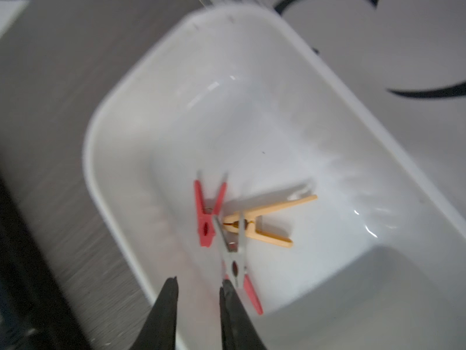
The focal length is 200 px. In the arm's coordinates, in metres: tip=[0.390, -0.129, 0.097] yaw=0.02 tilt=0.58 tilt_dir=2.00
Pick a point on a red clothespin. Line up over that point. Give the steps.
Red clothespin: at (206, 218)
Where the gripper would land: (226, 248)
Offset right in the image ≈ -0.020 m
Offset up in the image ≈ 0.021 m
Image right, in the arm's axes = (cos(yaw), sin(yaw)) = (cos(0.02), sin(0.02)) = (1.000, 0.020)
Image up, in the arm's axes = (-sin(yaw), cos(yaw)) = (-0.020, 1.000)
Move = offset right * image right + offset up * image up = -0.020 * (1.000, 0.020) + 0.021 * (-0.020, 1.000) = (-0.020, 0.021) m
Goal = tip + move = (0.390, -0.129) + (-0.020, 0.021) = (0.370, -0.108) m
Length of the move = sqrt((-0.020)^2 + 0.021^2) = 0.029 m
Lined up to begin with (within 0.02 m)? 0.029 >= 0.02, so no
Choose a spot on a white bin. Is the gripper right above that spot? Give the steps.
White bin: at (87, 157)
Where the gripper would land: (226, 248)
Offset right in the image ≈ -0.097 m
Offset up in the image ≈ 0.066 m
Image right, in the arm's axes = (cos(yaw), sin(yaw)) = (cos(0.02), sin(0.02)) = (1.000, 0.020)
Image up, in the arm's axes = (-sin(yaw), cos(yaw)) = (-0.020, 1.000)
Move = offset right * image right + offset up * image up = -0.097 * (1.000, 0.020) + 0.066 * (-0.020, 1.000) = (-0.098, 0.064) m
Goal = tip + move = (0.390, -0.129) + (-0.098, 0.064) = (0.292, -0.065) m
Length of the move = sqrt((-0.098)^2 + 0.064^2) = 0.117 m
Lined up (within 0.02 m)? 0.117 >= 0.02, so no
